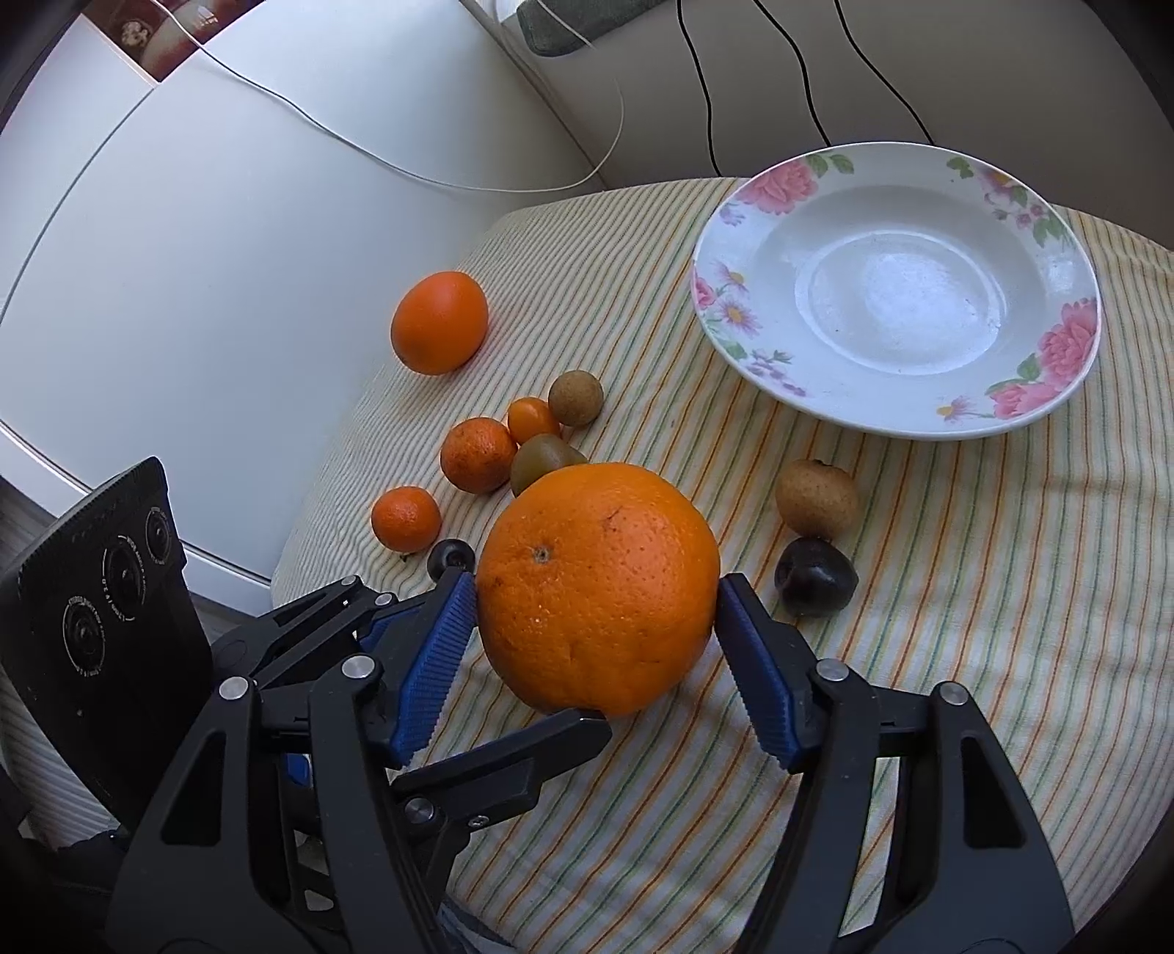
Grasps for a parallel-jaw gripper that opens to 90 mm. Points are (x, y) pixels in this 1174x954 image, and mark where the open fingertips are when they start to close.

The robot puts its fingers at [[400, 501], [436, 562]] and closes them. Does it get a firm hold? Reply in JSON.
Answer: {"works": true}

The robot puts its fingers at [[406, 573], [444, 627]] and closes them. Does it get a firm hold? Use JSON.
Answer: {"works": false, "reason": "misses"}

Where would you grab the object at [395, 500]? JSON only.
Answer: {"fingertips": [[409, 584], [436, 470]]}

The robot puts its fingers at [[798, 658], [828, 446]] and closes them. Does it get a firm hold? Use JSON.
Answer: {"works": false, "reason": "blocked"}

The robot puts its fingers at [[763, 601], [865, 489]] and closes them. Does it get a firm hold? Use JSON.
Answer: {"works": false, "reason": "blocked"}

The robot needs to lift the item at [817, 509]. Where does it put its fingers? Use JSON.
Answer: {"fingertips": [[745, 547], [891, 541]]}

